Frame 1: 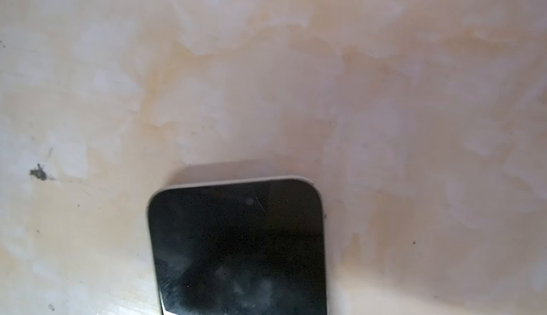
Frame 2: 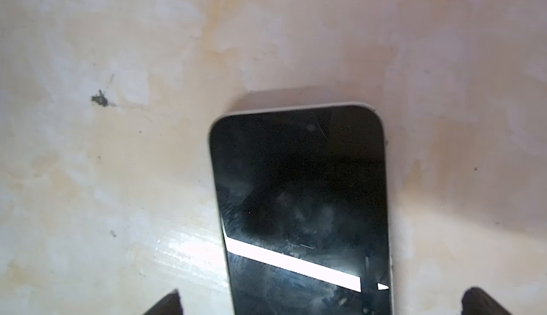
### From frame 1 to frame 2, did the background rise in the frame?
Yes

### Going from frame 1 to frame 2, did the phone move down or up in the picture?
Up

